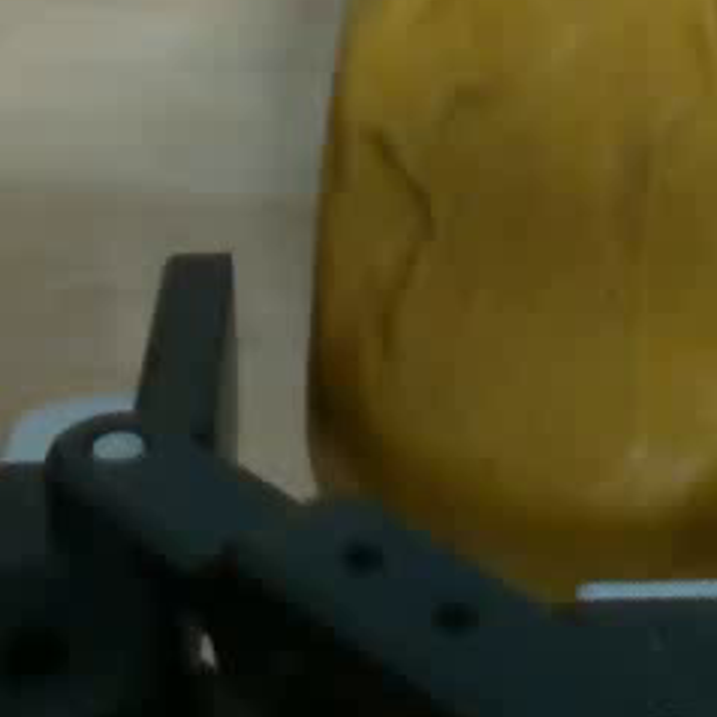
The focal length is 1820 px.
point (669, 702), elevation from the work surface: 13 cm
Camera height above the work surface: 23 cm
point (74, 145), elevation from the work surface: 0 cm
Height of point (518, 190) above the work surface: 5 cm
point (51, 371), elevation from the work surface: 0 cm
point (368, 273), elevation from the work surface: 5 cm
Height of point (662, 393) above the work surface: 5 cm
